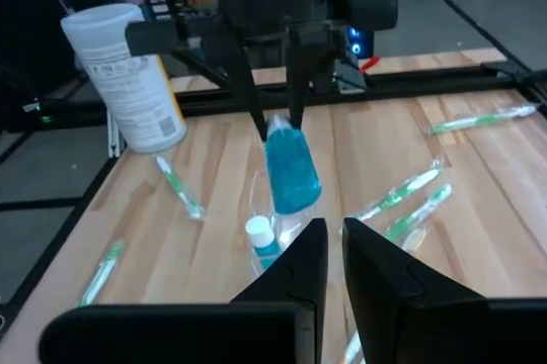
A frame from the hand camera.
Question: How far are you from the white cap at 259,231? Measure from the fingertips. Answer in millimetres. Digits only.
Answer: 199

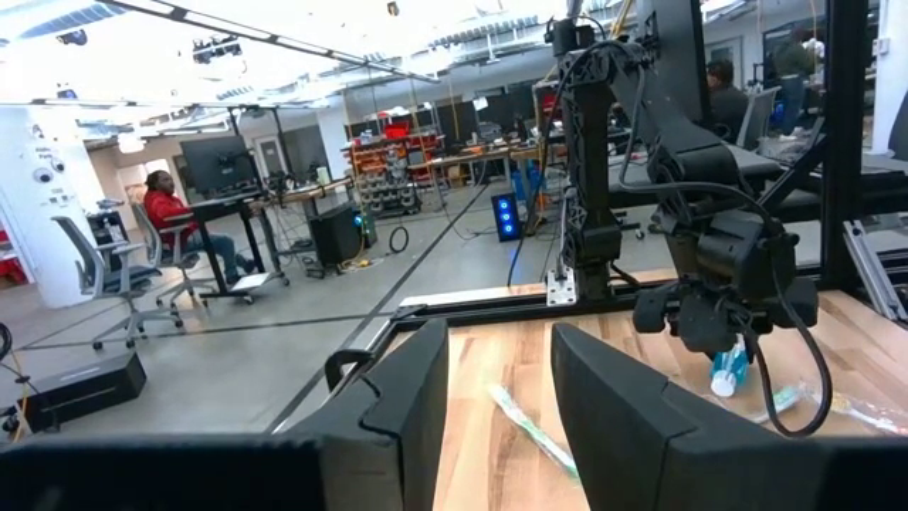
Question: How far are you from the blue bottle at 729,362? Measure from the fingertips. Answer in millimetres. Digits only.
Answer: 423

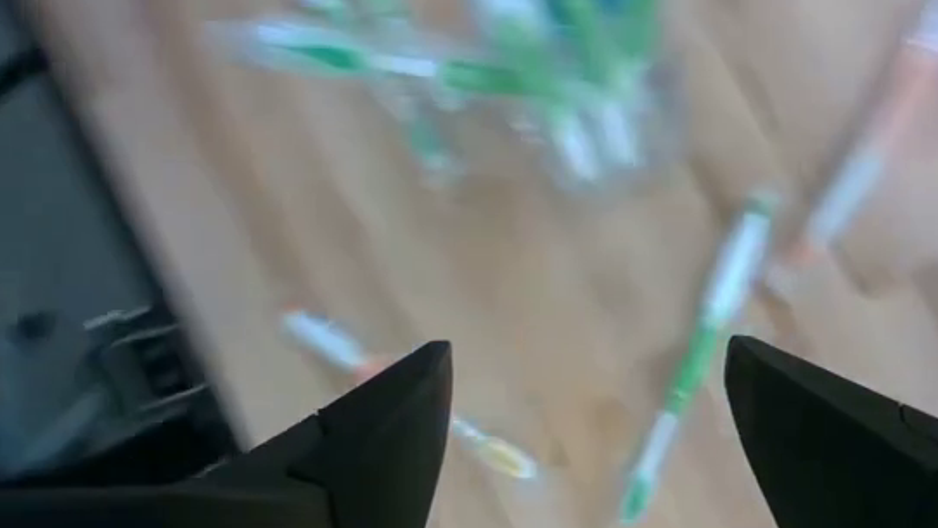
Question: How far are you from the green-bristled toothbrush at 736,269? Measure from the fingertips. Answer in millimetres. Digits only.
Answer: 199

